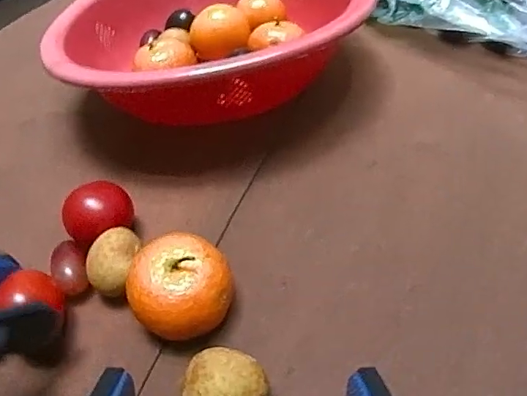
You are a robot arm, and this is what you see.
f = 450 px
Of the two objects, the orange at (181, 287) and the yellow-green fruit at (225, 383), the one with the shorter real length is the yellow-green fruit.
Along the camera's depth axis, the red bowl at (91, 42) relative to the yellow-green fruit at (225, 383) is farther.
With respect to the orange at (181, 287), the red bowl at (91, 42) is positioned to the left in the frame.
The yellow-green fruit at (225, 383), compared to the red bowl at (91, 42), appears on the right side in the image.
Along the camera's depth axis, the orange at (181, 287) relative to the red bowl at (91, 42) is closer.
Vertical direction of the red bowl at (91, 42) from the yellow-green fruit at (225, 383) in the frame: up
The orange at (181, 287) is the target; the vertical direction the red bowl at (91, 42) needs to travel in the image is down.
